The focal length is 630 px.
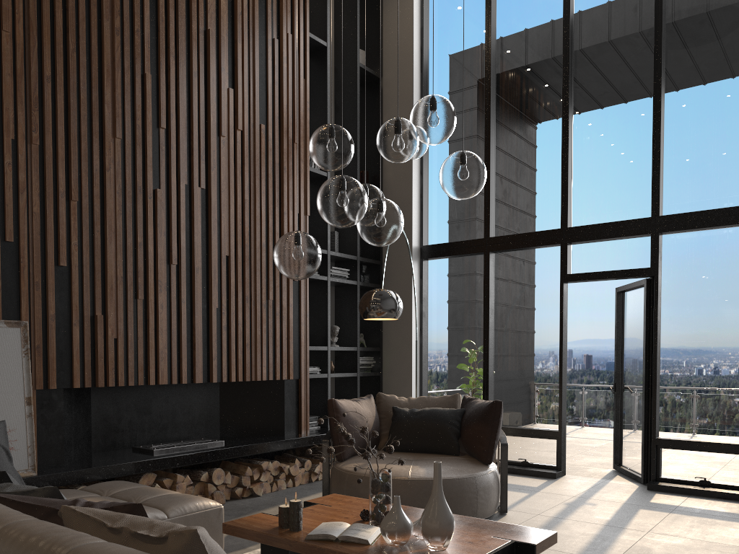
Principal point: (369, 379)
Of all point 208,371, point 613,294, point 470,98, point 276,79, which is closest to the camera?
point 208,371

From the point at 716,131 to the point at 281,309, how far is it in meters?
4.22

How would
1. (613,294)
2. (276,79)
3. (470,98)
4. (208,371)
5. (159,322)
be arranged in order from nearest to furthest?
(159,322), (208,371), (276,79), (470,98), (613,294)

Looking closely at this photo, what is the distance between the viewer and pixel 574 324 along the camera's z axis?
2380 cm

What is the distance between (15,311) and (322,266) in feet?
10.9

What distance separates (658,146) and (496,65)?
2.09 meters

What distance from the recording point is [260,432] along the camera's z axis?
6053 mm

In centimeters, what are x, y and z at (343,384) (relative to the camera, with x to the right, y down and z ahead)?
(-30, 5, 731)

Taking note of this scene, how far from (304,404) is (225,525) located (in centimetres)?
304

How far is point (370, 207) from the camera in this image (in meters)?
3.08

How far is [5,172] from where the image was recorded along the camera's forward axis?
4005 millimetres

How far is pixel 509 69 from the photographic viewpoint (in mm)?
6760

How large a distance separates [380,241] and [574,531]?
8.42ft

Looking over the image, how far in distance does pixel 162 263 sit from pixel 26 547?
3.79 m

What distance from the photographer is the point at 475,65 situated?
700cm

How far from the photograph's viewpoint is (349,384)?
7.25m

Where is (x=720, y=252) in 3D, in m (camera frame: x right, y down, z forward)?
(3.12, -1.13, 5.61)

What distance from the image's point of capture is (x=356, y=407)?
5.26 metres

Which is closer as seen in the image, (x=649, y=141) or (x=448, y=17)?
(x=649, y=141)

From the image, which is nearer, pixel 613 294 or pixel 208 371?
pixel 208 371

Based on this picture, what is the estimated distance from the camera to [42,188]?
421cm

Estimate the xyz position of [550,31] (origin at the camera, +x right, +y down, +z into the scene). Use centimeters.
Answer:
(185, -358, 648)

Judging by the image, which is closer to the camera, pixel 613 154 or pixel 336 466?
pixel 336 466
